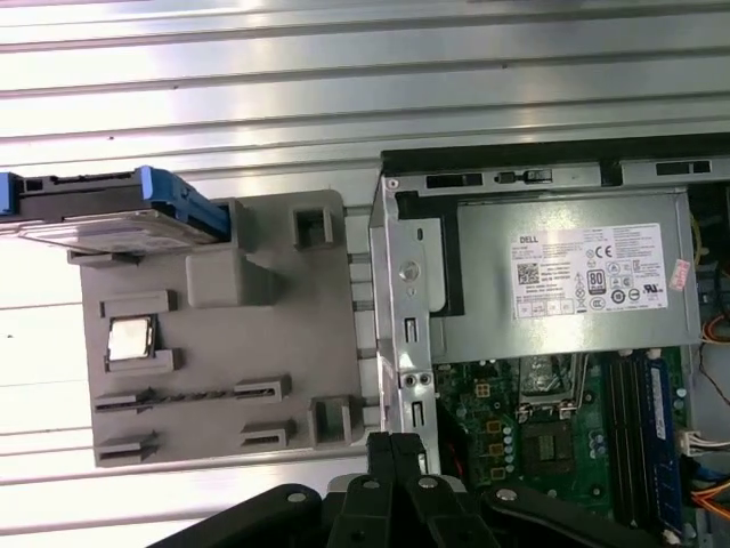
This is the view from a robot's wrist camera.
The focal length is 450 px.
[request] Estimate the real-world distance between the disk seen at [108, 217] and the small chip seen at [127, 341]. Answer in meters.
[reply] 0.160 meters or so.
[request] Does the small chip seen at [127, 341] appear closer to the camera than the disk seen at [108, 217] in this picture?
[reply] no
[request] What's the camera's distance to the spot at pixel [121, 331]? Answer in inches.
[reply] Depth: 14.1 inches.
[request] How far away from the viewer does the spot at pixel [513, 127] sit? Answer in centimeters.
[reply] It's about 38.9 centimeters away.
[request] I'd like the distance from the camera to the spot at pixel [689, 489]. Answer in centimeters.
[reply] The camera is 34.0 centimeters from the spot at pixel [689, 489].
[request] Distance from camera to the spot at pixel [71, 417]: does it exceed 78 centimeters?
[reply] no
